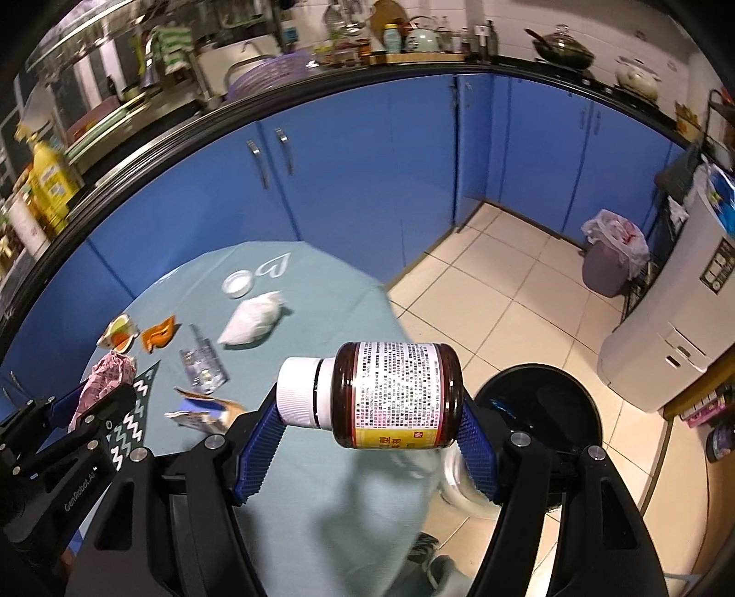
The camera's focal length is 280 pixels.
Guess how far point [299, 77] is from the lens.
52.7 centimeters
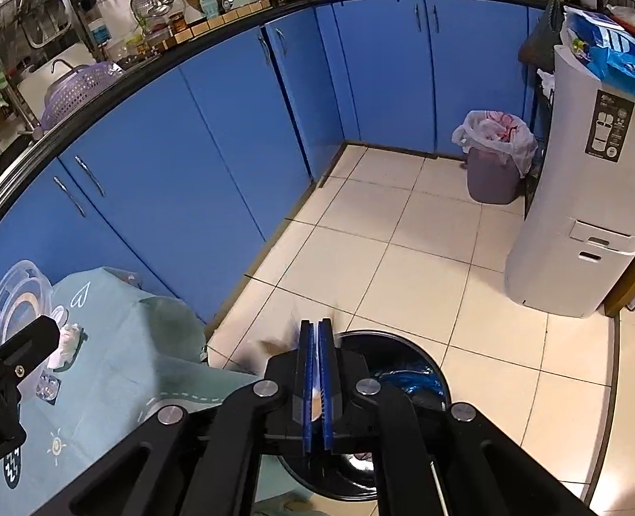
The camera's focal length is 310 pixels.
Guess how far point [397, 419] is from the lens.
6.5 centimeters
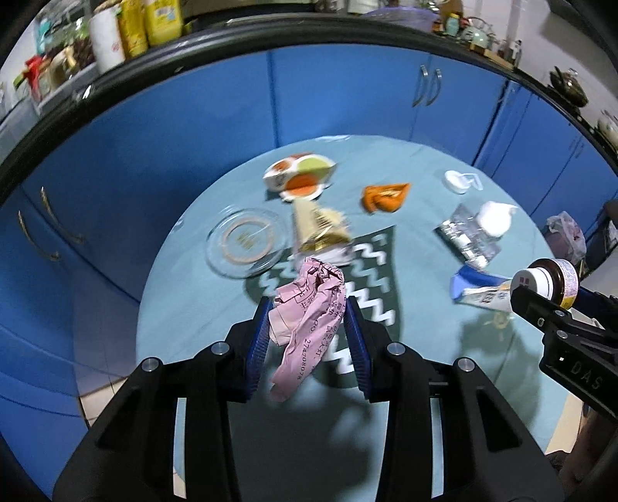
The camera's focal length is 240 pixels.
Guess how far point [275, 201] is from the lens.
26.8 centimeters
